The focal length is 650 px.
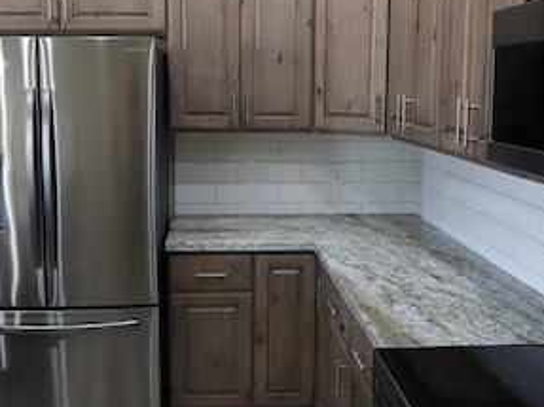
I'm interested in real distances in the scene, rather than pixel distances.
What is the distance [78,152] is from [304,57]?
3.72 ft

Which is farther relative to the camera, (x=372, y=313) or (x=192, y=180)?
(x=192, y=180)

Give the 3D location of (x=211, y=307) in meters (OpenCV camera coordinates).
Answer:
(-0.28, 0.47, 2.94)

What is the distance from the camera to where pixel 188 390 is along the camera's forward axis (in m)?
3.01

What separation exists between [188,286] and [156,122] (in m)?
0.76

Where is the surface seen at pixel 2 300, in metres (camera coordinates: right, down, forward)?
(-1.13, 0.40, 2.69)

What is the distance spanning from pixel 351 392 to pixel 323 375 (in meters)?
0.68

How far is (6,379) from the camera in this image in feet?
9.00

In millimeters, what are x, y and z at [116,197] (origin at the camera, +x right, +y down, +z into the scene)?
(-646, -26, 2660)

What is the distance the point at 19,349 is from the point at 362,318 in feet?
5.16

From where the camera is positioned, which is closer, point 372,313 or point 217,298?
point 372,313

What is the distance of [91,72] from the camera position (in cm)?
256

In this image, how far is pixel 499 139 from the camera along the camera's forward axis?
5.31ft

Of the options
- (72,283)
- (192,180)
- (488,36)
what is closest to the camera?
(488,36)

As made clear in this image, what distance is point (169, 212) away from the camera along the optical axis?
3183 mm

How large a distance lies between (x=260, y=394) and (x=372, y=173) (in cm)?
127

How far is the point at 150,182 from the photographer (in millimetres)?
2669

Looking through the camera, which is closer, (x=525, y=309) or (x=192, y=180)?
(x=525, y=309)

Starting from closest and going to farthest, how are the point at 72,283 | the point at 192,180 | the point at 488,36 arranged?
the point at 488,36 → the point at 72,283 → the point at 192,180

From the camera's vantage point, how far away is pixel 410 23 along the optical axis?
2506 millimetres

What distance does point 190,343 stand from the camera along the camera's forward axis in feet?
9.74

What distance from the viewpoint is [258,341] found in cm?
298

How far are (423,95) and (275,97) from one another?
89cm
